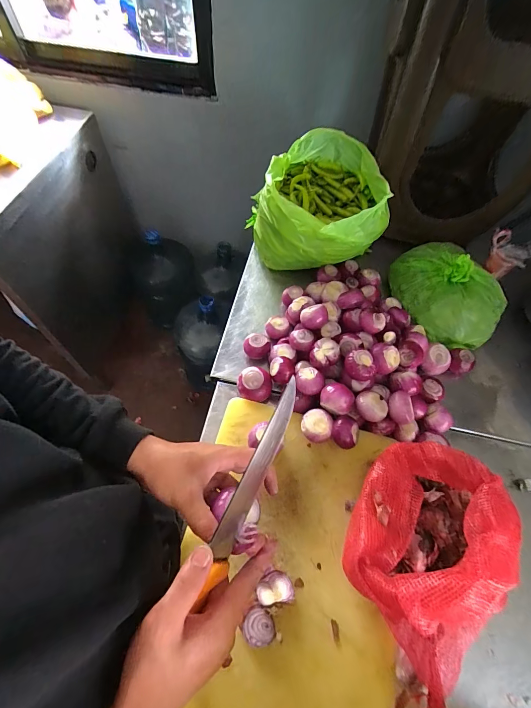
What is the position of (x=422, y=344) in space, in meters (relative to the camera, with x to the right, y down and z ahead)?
(0.284, -0.017, 0.591)

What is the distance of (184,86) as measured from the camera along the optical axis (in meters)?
0.918

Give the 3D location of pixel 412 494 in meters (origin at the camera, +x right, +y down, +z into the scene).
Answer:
(0.206, 0.197, 0.458)

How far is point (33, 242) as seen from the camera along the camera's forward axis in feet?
2.727

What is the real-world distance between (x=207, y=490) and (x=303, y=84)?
1.114m

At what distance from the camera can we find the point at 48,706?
0.195 m

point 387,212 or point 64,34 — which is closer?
point 387,212

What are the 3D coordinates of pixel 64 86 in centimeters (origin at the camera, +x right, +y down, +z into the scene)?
(-57.5, -76.4, 93.4)

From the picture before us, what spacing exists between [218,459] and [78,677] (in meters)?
0.189

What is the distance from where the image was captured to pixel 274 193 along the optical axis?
0.552m

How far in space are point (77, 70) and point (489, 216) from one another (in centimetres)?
114.1

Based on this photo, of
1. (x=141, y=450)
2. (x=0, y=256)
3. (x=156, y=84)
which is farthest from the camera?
(x=156, y=84)

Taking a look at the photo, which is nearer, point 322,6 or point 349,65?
point 322,6

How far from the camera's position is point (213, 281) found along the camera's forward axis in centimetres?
125.0

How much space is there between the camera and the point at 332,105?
1026mm

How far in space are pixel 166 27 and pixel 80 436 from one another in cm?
246.4

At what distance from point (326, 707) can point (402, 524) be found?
0.220 metres

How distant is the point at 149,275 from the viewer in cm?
124.1

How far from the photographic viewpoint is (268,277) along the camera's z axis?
29.03 inches

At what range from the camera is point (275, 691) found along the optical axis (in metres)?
0.383

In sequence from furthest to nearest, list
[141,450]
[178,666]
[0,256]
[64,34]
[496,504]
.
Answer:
[64,34]
[0,256]
[496,504]
[141,450]
[178,666]

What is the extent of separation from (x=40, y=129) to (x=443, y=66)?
1038 mm

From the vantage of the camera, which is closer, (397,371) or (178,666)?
(178,666)
